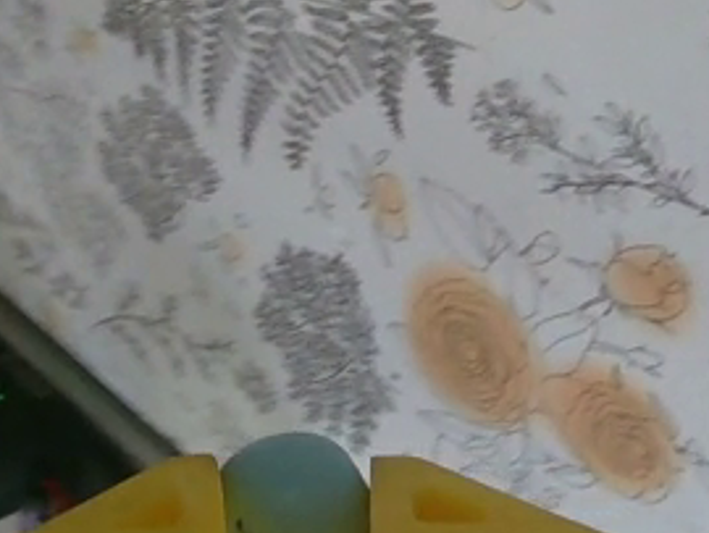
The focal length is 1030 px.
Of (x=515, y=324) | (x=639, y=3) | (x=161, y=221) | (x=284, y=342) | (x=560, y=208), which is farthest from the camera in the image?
(x=161, y=221)

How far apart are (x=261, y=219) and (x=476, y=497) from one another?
0.227m

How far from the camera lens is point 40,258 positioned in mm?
446

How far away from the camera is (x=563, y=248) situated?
0.225m

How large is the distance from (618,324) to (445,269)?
0.048 meters

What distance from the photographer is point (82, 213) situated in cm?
39.8

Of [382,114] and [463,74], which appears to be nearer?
[463,74]

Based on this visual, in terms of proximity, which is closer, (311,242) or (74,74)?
(311,242)

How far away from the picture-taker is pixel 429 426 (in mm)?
281

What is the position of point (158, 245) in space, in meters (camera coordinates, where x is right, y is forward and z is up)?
(-0.069, 0.359, 0.008)

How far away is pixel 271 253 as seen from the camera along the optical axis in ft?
1.011

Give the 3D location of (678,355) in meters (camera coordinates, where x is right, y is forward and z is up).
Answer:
(0.064, 0.213, -0.017)

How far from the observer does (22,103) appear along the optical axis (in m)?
0.409

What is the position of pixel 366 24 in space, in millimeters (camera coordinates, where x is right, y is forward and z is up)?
(3, 246, 59)

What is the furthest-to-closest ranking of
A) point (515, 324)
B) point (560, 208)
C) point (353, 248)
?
point (353, 248)
point (515, 324)
point (560, 208)

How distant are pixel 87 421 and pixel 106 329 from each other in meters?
0.063

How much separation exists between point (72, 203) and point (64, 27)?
75 millimetres

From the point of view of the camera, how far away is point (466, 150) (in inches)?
9.28

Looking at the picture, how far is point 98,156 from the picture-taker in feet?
1.224

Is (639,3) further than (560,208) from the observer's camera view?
No

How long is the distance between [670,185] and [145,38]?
185 mm

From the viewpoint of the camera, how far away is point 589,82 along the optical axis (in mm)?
205

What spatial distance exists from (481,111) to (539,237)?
30 mm
